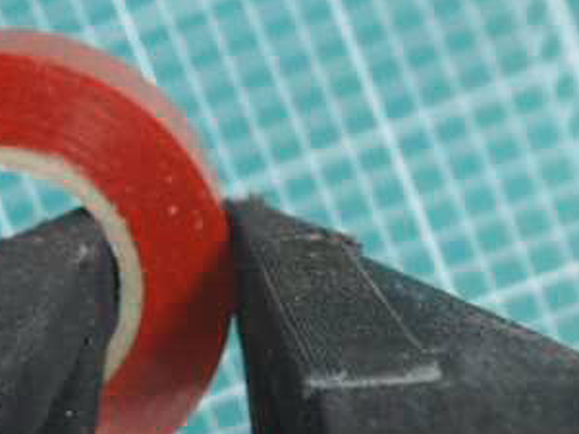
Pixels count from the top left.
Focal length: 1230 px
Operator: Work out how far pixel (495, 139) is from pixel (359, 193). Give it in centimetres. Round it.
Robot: I'd say 4 cm.
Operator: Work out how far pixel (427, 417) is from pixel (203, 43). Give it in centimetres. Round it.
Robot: I'd say 23 cm.
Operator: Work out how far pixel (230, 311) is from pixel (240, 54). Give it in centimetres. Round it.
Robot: I'd say 17 cm.
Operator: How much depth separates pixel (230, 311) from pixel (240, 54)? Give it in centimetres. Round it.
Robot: Approximately 16 cm.
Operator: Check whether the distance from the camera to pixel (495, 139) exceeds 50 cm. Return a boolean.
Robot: False
